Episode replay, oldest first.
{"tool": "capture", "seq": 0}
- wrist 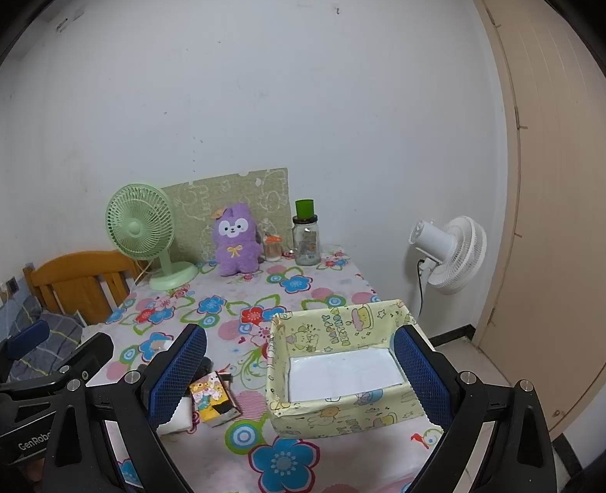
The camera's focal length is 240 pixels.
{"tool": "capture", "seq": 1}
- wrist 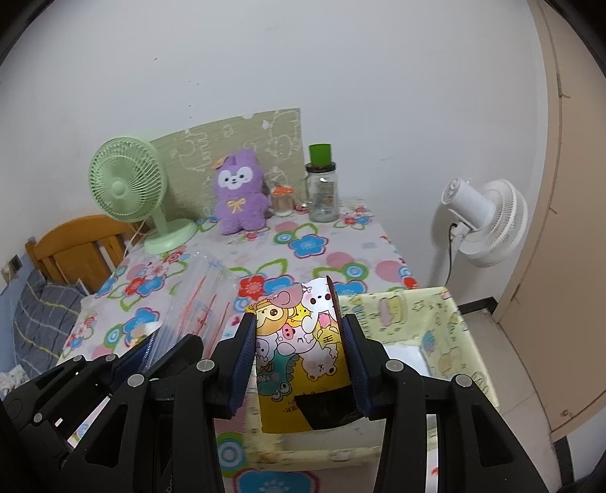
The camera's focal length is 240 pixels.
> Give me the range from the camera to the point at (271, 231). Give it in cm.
57.7
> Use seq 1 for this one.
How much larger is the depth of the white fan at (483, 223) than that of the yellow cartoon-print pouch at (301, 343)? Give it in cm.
44.5
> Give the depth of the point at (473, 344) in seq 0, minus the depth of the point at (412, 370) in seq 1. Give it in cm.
104.7
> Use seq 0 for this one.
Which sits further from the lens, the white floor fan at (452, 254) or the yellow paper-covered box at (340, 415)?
white floor fan
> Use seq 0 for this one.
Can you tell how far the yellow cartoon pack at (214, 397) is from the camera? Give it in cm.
26.1
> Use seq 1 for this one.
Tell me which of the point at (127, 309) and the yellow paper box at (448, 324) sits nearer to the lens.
yellow paper box at (448, 324)
